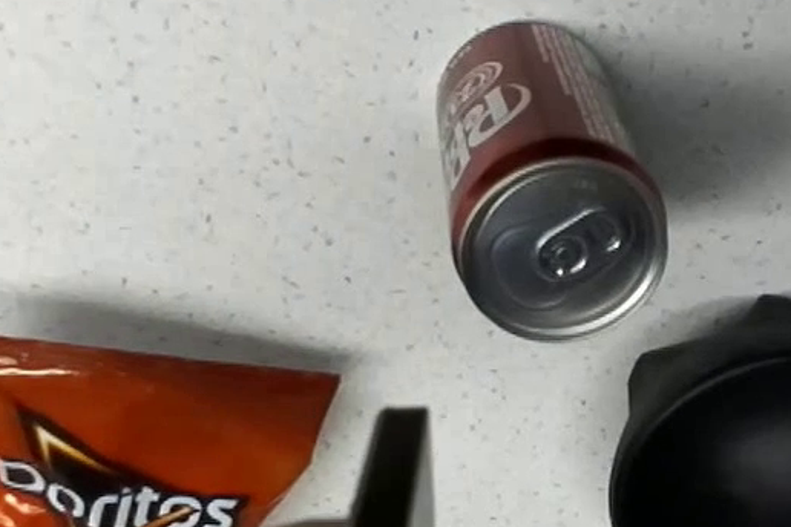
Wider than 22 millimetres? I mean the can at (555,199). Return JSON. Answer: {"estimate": true}
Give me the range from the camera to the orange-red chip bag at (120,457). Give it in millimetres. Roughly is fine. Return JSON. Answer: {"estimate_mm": 374}
